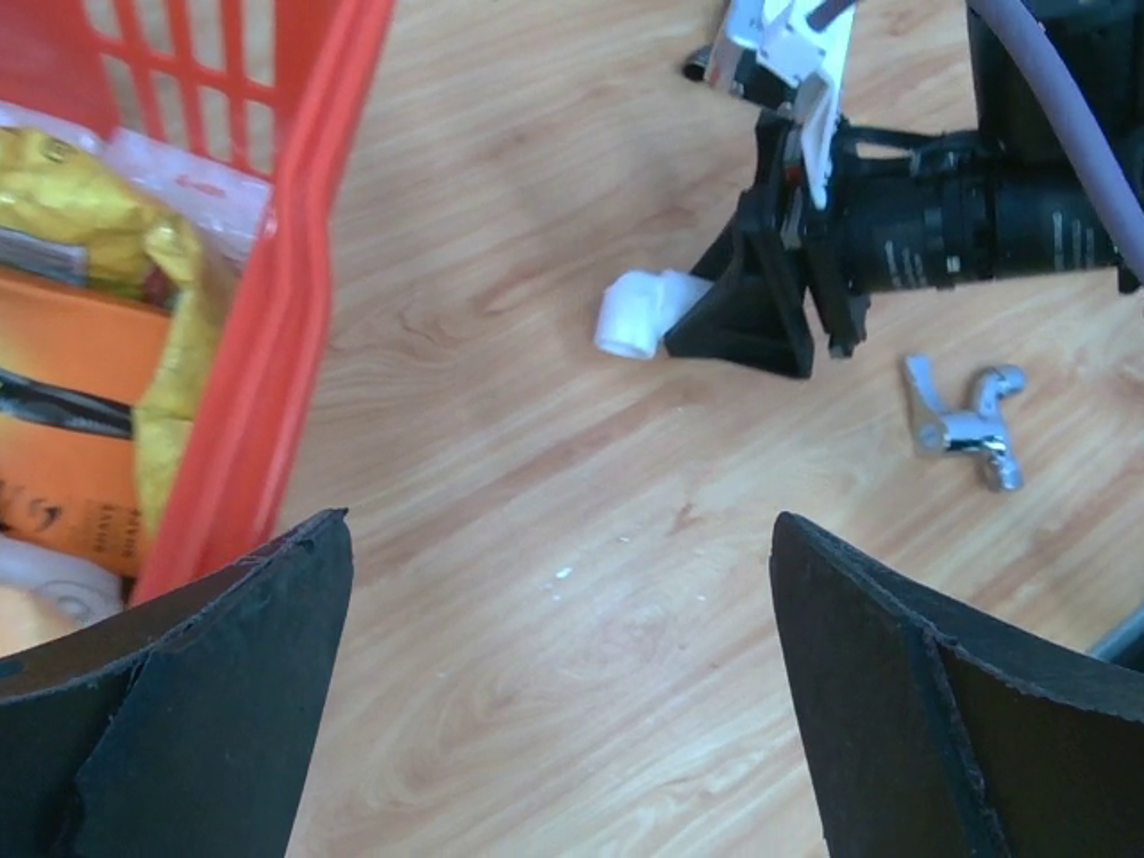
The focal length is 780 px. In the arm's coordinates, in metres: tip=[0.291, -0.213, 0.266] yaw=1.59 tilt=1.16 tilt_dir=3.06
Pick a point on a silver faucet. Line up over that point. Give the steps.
Silver faucet: pixel (955, 433)
Spot straight below the gripper: (445, 595)
Gap right in the image ≈ 0.296 m
Gap up in the image ≈ 0.098 m
Image right, in the arm's axes = (cos(yaw), sin(yaw)) = (cos(1.59), sin(1.59)) = (-0.019, 1.000)
Image up, in the arm's axes = (-sin(yaw), cos(yaw)) = (-1.000, -0.019)
Move = gap right * image right + gap up * image up = 0.296 * (-0.019, 1.000) + 0.098 * (-1.000, -0.019) = (-0.104, 0.294) m
New position = tip + move = (0.291, -0.213) + (-0.104, 0.294) = (0.187, 0.081) m
Length of the move = sqrt((-0.104)^2 + 0.294^2) = 0.312 m
Lined up before moving (within 0.02 m)? 0.312 >= 0.02, so no
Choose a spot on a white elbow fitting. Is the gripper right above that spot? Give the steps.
White elbow fitting: pixel (649, 299)
Spot straight below the gripper: (445, 595)
Gap right in the image ≈ 0.094 m
Gap up in the image ≈ 0.150 m
Image right, in the arm's axes = (cos(yaw), sin(yaw)) = (cos(1.59), sin(1.59)) = (-0.019, 1.000)
Image up, in the arm's axes = (-sin(yaw), cos(yaw)) = (-1.000, -0.019)
Move = gap right * image right + gap up * image up = 0.094 * (-0.019, 1.000) + 0.150 * (-1.000, -0.019) = (-0.152, 0.091) m
New position = tip + move = (0.291, -0.213) + (-0.152, 0.091) = (0.139, -0.122) m
Length of the move = sqrt((-0.152)^2 + 0.091^2) = 0.177 m
Lined up (within 0.02 m)? 0.177 >= 0.02, so no
